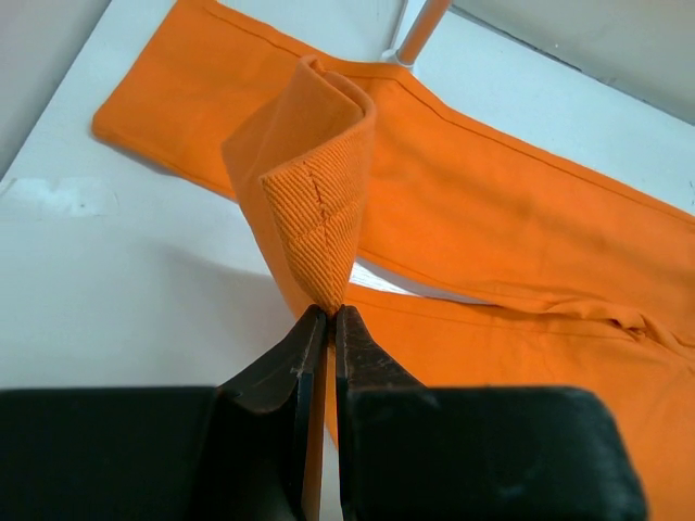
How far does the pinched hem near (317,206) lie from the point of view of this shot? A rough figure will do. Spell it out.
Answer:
five inches
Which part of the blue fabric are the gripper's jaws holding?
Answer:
The fabric is orange, not blue; a folded hem is held.
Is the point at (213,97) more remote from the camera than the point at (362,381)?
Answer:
yep
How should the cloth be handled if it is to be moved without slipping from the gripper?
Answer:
Keep the jaws firmly closed on the cloth and lift it slowly so that the loose portion does not snag.
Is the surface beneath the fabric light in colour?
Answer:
Yes, it is whitish.
